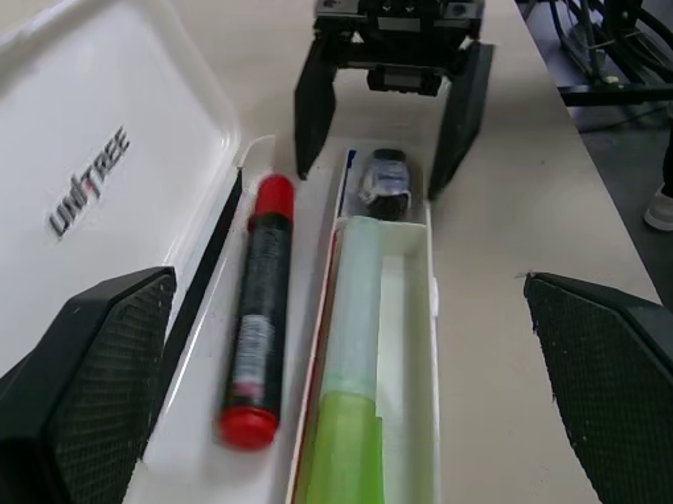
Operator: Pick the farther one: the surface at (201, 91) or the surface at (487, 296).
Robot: Measured from the camera, the farther of the surface at (201, 91) and the surface at (487, 296) is the surface at (201, 91).
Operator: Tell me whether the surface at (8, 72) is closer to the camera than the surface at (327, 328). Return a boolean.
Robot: True
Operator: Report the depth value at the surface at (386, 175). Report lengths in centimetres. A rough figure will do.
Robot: The z-distance from the camera to the surface at (386, 175) is 24 cm.
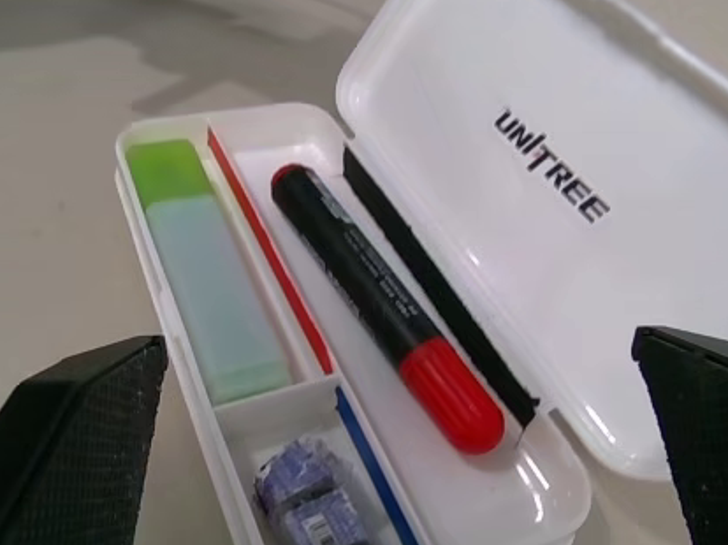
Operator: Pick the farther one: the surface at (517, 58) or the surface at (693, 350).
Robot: Measured from the camera, the farther of the surface at (517, 58) and the surface at (693, 350) is the surface at (517, 58).
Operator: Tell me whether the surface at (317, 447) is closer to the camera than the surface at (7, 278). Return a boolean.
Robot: True
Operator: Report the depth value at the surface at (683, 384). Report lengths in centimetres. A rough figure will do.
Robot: The z-distance from the camera to the surface at (683, 384) is 9 cm.
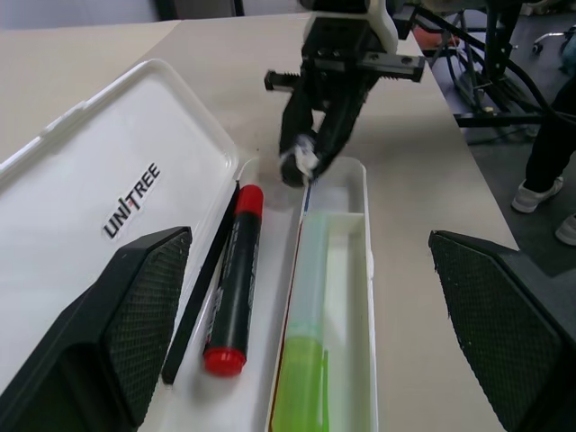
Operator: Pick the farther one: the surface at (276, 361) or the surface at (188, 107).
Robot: Measured from the camera, the farther of the surface at (276, 361) and the surface at (188, 107) is the surface at (188, 107).
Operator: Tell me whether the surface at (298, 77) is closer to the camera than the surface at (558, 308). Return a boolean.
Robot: False
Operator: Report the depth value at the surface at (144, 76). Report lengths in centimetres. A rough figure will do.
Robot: The z-distance from the camera to the surface at (144, 76) is 20 cm.
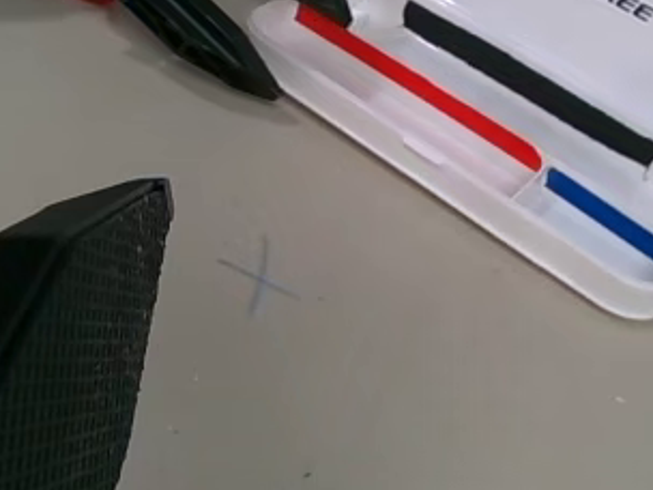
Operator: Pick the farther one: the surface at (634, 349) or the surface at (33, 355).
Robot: Measured from the camera, the farther of the surface at (634, 349) and the surface at (33, 355) is the surface at (634, 349).
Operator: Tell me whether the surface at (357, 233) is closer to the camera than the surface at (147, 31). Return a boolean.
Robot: True
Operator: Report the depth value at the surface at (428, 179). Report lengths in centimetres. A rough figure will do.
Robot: The z-distance from the camera to the surface at (428, 179) is 30 cm.
